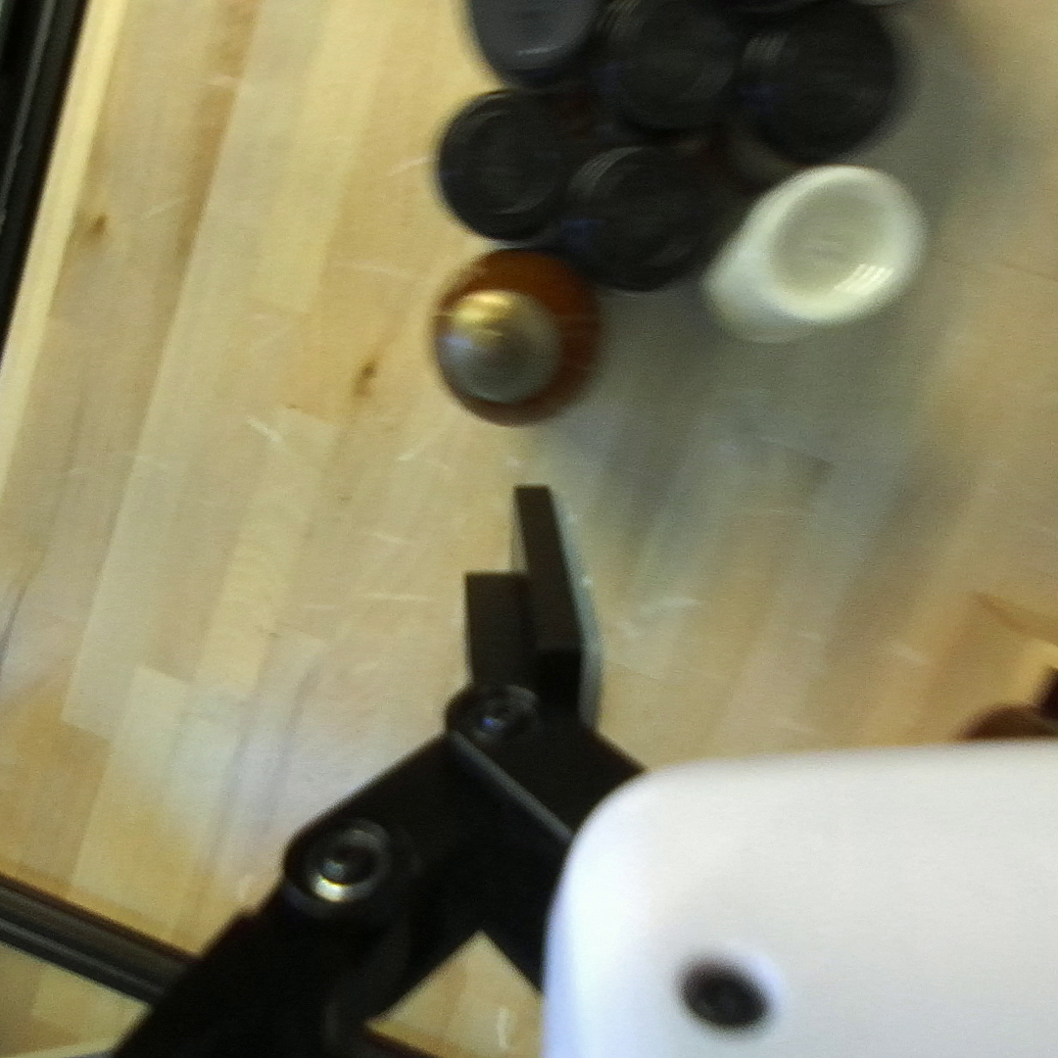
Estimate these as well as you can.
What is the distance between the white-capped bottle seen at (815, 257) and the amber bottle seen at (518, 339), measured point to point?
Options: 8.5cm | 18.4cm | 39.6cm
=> 8.5cm
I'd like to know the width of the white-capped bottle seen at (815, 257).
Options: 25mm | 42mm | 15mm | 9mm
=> 42mm
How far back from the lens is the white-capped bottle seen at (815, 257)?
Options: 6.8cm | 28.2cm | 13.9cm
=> 28.2cm
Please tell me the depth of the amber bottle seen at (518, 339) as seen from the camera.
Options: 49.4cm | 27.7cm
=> 27.7cm
